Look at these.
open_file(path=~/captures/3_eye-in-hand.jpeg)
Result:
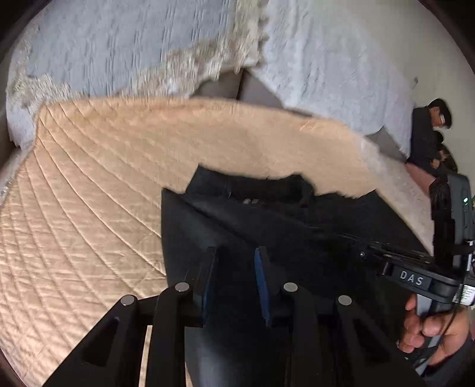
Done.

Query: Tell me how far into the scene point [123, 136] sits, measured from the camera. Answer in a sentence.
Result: The depth of point [123, 136] is 27.8 cm.
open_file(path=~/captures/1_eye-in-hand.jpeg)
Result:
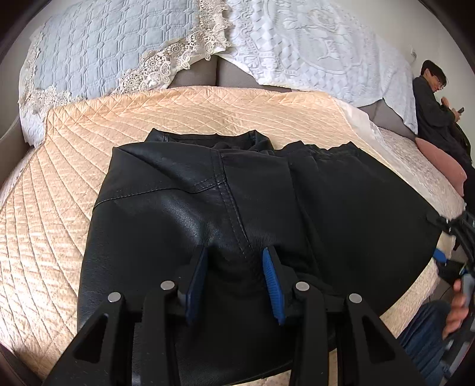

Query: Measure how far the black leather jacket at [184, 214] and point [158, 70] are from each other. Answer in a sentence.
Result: The black leather jacket at [184, 214] and point [158, 70] sit about 42.9 cm from each other.
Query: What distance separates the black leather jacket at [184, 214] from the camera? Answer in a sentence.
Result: The camera sees the black leather jacket at [184, 214] at a depth of 13.5 cm.
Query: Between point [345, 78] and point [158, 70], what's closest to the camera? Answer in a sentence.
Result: Of point [345, 78] and point [158, 70], the lower depth value goes to point [158, 70].
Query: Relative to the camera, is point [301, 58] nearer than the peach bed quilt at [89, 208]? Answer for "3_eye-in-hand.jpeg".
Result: no
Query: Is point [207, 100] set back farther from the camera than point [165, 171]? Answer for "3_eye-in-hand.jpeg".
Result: yes
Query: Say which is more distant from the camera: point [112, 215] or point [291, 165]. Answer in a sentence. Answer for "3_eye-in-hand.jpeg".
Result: Comparing point [291, 165] and point [112, 215], the more distant object is point [291, 165].
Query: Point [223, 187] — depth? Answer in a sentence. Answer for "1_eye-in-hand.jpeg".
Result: Along the camera's viewing axis, point [223, 187] is 15.1 cm out.
